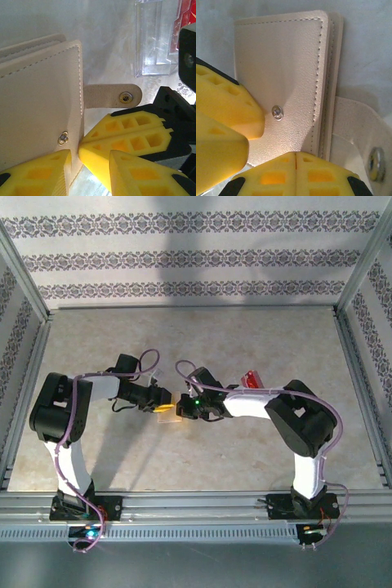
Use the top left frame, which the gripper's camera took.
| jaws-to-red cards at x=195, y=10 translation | 14.9 cm to the right / 8.6 cm up / 18.8 cm forward |
